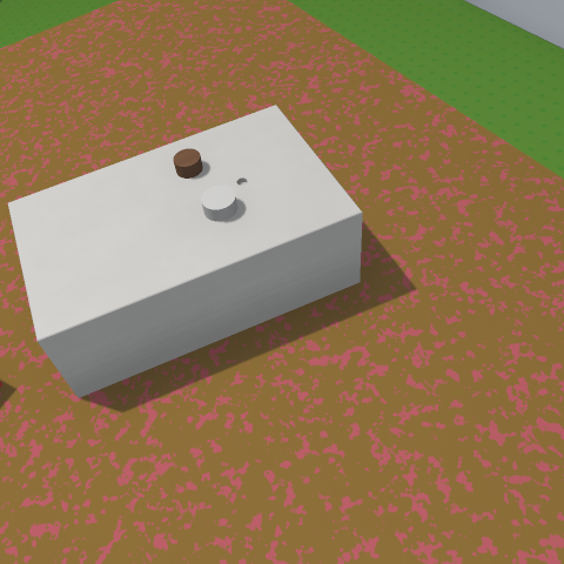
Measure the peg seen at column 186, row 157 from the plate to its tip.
about 1 centimeter
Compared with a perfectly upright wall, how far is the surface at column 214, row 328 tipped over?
about 0°
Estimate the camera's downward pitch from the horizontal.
about 52°
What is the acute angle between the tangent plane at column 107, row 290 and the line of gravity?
about 90°
